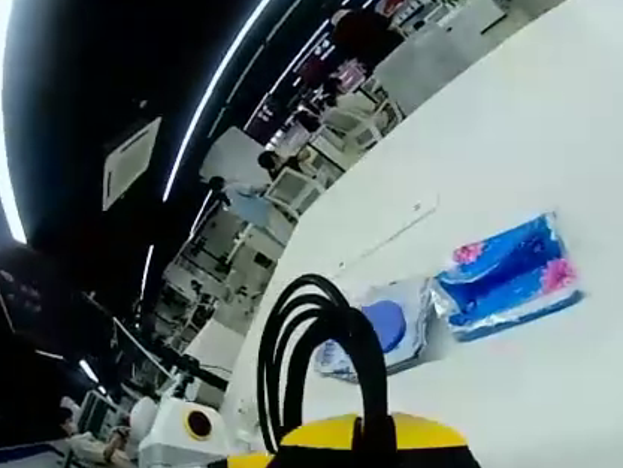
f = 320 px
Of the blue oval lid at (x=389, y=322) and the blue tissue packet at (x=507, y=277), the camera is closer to the blue tissue packet.
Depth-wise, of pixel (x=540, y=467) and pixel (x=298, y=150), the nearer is pixel (x=540, y=467).
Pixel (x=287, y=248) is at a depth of 120.2 centimetres.
